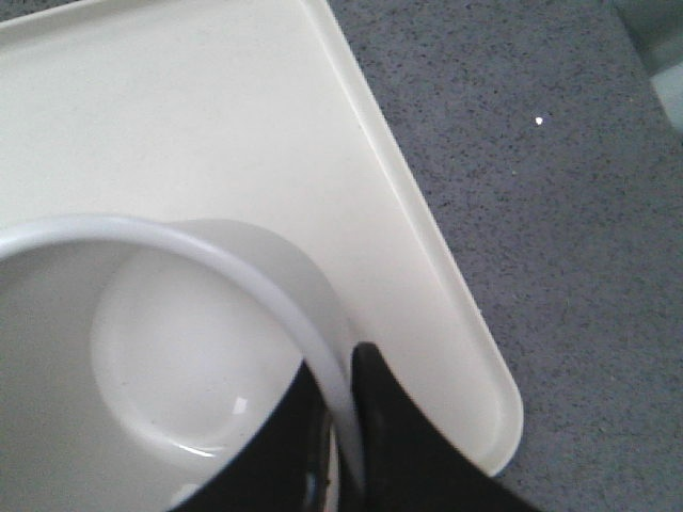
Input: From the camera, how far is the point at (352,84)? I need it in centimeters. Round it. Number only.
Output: 30
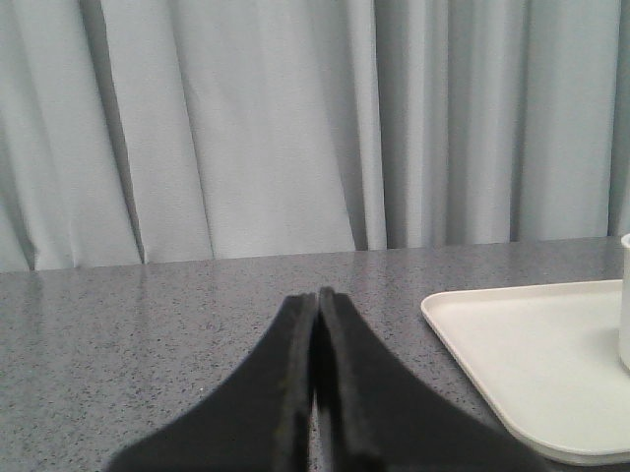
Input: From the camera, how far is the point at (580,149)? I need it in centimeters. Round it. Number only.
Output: 65
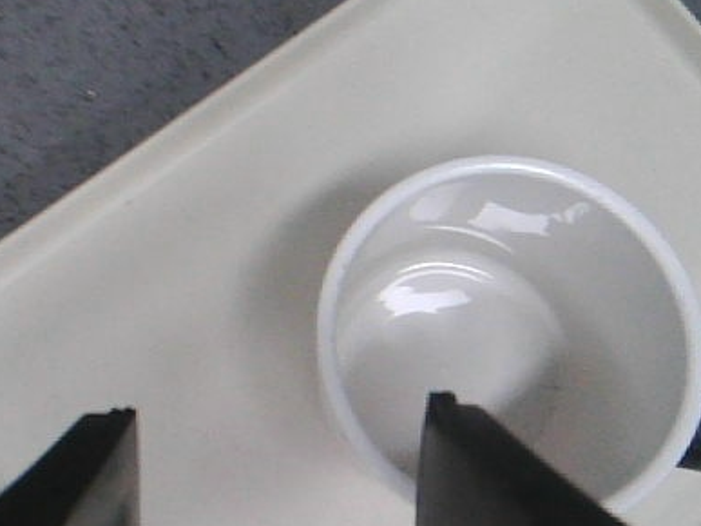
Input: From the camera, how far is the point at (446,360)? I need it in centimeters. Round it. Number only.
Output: 31
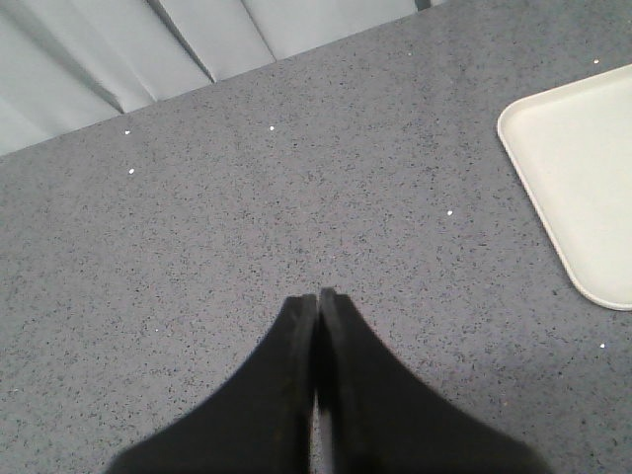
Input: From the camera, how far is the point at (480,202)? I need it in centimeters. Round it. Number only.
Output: 43
